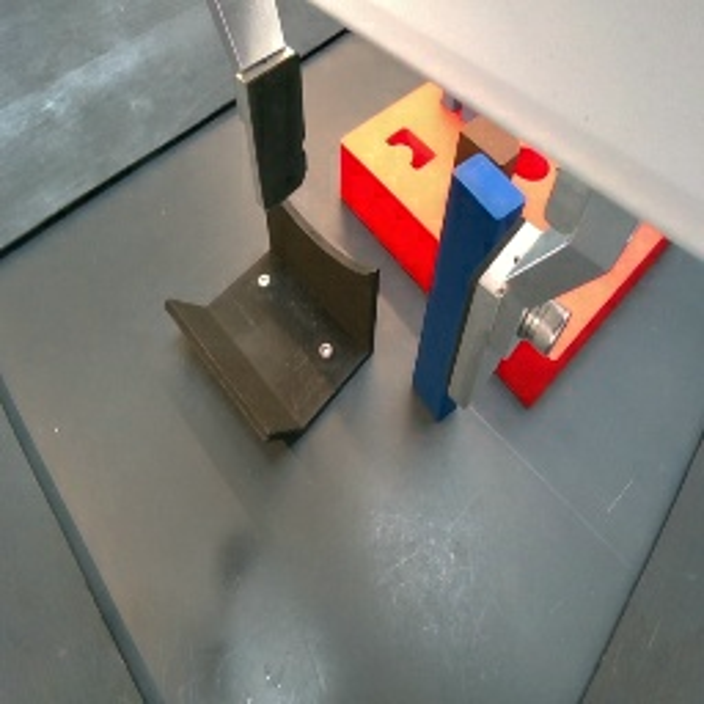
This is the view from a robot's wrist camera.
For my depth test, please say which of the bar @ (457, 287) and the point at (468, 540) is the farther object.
point at (468, 540)
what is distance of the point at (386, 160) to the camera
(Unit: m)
0.367
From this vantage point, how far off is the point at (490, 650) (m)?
0.253
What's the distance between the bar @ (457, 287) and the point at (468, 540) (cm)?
12.8
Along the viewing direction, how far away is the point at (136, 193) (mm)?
424
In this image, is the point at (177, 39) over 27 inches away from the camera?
No.
